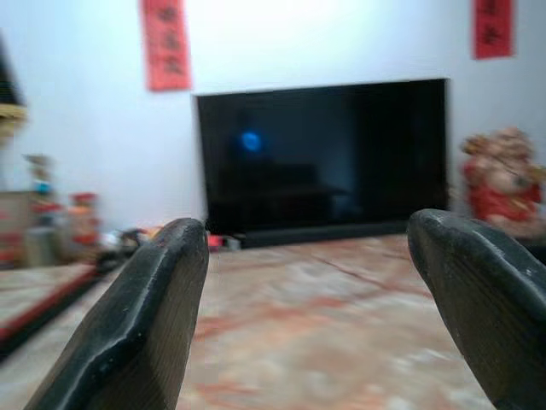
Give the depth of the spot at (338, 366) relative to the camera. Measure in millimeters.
409 mm
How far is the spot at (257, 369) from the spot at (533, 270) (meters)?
0.411 m
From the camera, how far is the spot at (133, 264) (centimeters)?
7.4 cm
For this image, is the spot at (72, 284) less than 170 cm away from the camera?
yes
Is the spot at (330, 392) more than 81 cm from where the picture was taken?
no
